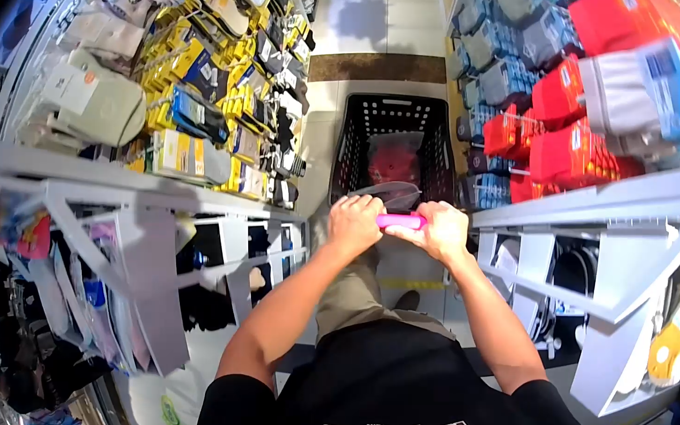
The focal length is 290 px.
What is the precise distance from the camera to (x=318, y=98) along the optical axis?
165.6 centimetres

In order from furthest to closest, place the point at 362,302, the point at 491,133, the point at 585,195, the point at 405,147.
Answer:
the point at 405,147, the point at 491,133, the point at 362,302, the point at 585,195

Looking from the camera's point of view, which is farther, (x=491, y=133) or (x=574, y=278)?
(x=491, y=133)

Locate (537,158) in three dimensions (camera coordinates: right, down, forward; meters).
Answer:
(0.428, -0.137, 0.514)

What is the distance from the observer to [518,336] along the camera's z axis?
1.131ft

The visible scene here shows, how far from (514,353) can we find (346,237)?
12.96 inches

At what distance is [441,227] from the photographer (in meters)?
0.450

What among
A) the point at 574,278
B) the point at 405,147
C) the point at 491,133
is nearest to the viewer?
the point at 574,278

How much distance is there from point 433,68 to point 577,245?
1.452m

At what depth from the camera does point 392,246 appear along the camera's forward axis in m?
1.516

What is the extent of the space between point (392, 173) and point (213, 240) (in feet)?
2.925

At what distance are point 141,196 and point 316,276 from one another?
0.327 metres

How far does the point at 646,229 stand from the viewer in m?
0.197

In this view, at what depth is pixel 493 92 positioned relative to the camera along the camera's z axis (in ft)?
2.743

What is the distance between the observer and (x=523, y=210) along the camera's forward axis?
586mm

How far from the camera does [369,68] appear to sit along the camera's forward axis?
61.97 inches

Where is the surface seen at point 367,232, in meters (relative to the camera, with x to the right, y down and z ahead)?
(0.045, 0.033, 0.471)

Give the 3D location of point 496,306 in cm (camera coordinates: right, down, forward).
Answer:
(24.7, 14.4, 38.3)

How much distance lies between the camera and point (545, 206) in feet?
1.530

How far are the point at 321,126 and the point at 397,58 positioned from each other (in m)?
0.641

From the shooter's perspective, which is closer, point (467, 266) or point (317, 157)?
point (467, 266)

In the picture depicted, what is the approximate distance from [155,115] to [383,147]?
1.027m
